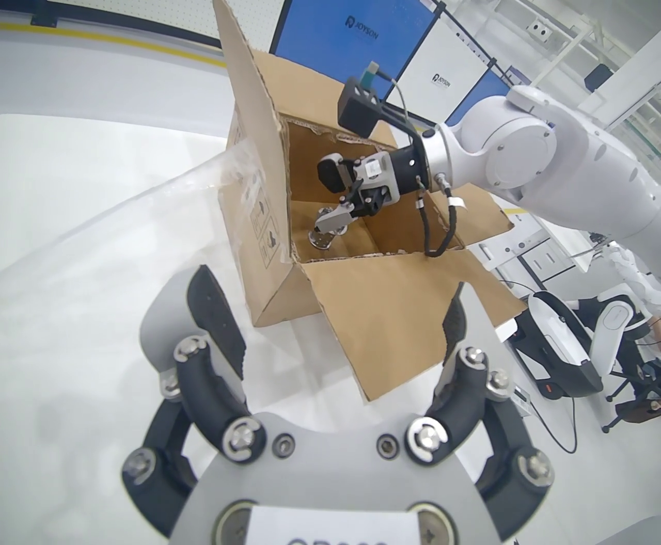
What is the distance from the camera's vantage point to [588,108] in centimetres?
382.2

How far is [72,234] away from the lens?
27.5 cm

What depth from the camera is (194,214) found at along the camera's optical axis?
0.369m

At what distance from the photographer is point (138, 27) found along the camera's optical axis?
146.5cm

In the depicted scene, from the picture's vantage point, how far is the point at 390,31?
2159 mm

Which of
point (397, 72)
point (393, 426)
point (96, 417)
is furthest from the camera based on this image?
point (397, 72)

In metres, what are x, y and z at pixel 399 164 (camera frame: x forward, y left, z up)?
(0.289, -0.076, 0.128)

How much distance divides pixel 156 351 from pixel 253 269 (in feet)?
0.733

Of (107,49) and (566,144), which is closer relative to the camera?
(566,144)

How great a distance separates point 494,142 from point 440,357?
217 mm

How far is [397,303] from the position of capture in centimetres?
22.5

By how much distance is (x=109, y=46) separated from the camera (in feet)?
4.395

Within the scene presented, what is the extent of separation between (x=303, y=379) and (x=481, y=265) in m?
0.307

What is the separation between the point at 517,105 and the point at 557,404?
220.9 cm

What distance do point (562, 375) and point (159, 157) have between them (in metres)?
2.160

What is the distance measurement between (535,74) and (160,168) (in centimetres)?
636.9

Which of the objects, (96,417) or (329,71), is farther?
(329,71)

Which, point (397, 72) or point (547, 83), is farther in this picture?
point (547, 83)

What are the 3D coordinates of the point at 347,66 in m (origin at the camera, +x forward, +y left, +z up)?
(2.322, -0.111, 2.010)

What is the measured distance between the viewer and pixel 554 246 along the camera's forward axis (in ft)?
7.652

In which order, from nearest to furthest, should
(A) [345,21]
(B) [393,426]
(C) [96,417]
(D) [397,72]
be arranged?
(B) [393,426], (C) [96,417], (A) [345,21], (D) [397,72]

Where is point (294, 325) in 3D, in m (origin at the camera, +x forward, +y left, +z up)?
(0.357, 0.059, -0.076)

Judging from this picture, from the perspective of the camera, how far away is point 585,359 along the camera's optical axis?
1427mm
